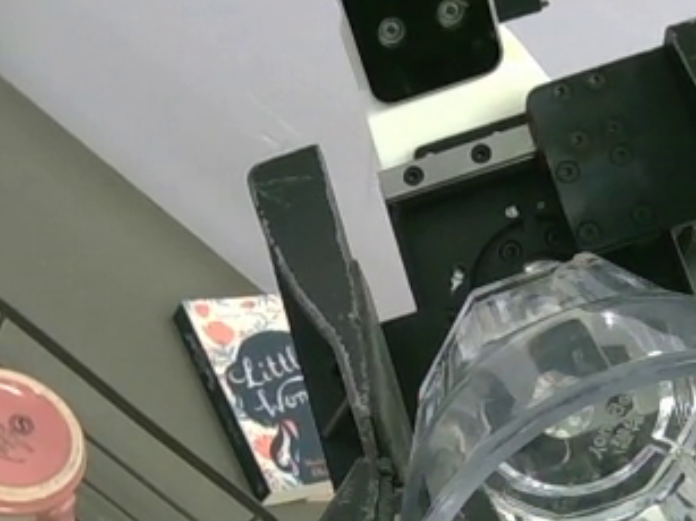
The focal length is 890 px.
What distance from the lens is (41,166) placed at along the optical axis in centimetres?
84.0

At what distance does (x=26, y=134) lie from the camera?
0.861 metres

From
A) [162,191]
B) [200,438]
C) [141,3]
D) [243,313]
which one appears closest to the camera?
[200,438]

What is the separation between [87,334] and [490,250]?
53.4cm

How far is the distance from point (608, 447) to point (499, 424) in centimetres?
6.2

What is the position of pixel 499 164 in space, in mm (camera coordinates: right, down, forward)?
(43, -27, 252)

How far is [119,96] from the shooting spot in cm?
91.5

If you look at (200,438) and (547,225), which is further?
(200,438)

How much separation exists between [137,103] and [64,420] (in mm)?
506

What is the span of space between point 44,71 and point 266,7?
250mm

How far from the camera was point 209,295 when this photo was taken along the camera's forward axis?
2.784 feet

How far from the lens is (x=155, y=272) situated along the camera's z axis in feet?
2.718

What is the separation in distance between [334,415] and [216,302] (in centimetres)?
59.4

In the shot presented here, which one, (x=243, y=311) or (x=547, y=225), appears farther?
(x=243, y=311)

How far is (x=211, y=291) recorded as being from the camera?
85.7 centimetres

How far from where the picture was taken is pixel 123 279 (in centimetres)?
79.3

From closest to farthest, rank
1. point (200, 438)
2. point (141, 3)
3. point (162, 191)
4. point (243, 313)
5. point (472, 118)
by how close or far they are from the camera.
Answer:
1. point (472, 118)
2. point (200, 438)
3. point (243, 313)
4. point (141, 3)
5. point (162, 191)

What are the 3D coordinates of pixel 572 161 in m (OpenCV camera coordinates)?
(0.061, -0.026, 0.241)

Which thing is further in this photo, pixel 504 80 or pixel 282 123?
pixel 282 123

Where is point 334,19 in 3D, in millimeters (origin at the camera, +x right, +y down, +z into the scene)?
(-10, -214, 824)

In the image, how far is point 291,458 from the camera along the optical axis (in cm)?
71.5

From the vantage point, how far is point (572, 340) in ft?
0.414

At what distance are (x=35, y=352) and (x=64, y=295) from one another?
7.3 cm
